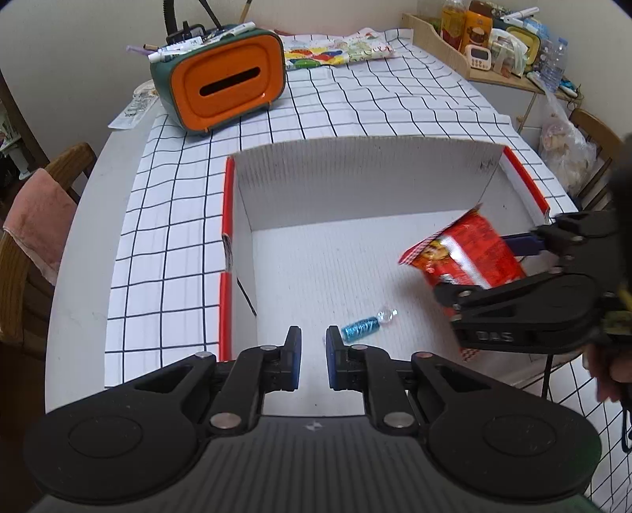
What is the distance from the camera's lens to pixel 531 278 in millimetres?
131

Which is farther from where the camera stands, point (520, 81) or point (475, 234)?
point (520, 81)

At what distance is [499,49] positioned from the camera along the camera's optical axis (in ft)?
1.665

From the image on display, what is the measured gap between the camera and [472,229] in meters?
0.219

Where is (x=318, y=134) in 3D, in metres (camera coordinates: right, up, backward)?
(0.009, 0.193, -0.416)

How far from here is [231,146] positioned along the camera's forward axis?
406 millimetres

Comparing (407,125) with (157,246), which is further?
(407,125)

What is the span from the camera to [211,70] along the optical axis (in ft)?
1.111

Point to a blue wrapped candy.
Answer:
(362, 327)

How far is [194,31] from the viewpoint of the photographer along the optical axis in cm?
34.7

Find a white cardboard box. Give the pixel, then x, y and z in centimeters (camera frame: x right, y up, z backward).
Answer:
[355, 173], at (4.1, 8.5, -27.3)

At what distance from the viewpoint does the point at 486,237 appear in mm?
216

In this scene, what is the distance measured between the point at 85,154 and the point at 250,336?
0.590 m

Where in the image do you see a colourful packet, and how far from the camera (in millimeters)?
(336,49), 577 millimeters

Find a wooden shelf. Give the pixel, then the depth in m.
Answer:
[446,54], 0.548 m

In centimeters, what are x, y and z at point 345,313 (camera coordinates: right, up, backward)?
(3.0, -4.7, -27.4)

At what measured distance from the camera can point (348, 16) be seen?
0.629 metres

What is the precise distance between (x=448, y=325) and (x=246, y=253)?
203 mm

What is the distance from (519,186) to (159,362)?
0.395 m

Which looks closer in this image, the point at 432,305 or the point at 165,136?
the point at 432,305

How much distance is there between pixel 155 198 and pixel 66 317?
0.201m
